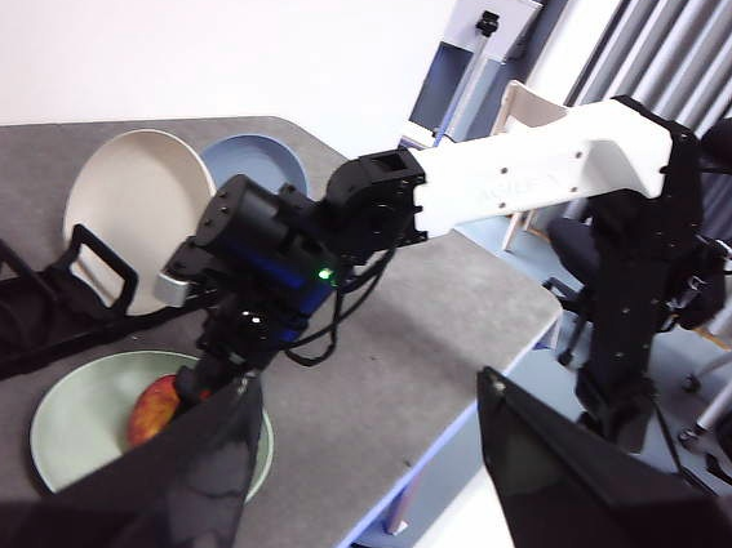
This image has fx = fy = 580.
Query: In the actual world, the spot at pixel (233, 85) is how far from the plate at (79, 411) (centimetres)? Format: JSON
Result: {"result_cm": 88.2}
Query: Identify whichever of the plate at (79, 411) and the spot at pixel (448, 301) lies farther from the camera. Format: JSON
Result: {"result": "spot at pixel (448, 301)"}
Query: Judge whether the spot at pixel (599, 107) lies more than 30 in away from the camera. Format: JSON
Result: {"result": false}
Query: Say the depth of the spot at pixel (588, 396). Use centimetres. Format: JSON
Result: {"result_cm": 68.7}
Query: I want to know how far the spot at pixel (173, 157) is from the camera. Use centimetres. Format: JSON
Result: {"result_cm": 63.6}
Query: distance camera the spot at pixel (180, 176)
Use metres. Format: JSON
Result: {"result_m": 0.636}
